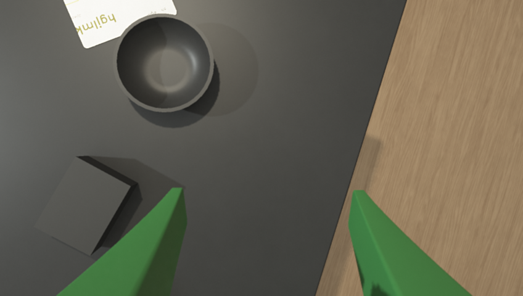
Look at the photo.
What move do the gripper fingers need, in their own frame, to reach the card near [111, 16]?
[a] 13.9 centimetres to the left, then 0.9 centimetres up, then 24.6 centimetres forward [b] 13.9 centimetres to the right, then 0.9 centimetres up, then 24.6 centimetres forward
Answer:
[a]
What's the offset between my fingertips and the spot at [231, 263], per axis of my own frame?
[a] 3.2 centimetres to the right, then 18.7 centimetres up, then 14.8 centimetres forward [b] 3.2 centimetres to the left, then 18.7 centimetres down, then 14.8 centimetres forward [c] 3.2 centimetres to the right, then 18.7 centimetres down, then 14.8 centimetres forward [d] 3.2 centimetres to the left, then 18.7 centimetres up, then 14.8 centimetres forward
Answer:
[b]
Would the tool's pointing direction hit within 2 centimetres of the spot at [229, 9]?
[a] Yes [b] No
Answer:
[b]
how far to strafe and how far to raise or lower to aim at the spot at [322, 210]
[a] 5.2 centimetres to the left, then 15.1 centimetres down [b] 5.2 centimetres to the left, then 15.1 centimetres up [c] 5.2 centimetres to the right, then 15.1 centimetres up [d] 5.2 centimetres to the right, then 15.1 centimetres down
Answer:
[d]
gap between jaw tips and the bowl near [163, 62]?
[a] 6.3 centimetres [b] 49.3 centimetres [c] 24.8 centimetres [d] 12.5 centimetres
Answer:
[c]
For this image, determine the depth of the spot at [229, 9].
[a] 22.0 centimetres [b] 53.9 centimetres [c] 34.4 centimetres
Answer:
[c]
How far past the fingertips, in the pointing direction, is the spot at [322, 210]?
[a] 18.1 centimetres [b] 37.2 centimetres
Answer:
[a]
